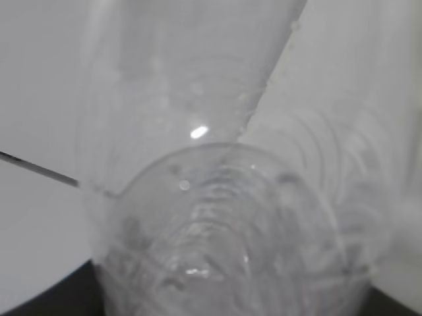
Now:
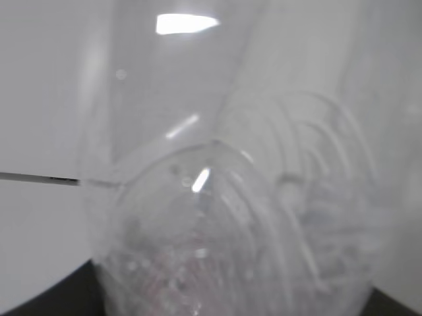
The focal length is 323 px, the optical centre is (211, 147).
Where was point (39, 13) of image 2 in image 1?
out of view
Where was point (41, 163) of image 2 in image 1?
out of view
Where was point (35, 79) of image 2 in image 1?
[2, 39]
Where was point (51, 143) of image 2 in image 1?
out of view
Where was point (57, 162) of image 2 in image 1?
out of view
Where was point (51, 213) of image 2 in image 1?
out of view
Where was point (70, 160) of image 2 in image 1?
[8, 133]
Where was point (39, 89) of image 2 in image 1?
[3, 50]
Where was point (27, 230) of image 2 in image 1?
out of view
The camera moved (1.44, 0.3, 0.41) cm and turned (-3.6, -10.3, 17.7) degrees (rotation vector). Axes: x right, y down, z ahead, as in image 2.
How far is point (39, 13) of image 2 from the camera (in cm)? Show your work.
In image 1: out of view, so can't triangulate
Estimated depth ≈ 35.9 cm
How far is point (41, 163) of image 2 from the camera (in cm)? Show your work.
In image 1: out of view, so can't triangulate
Estimated depth ≈ 37.3 cm
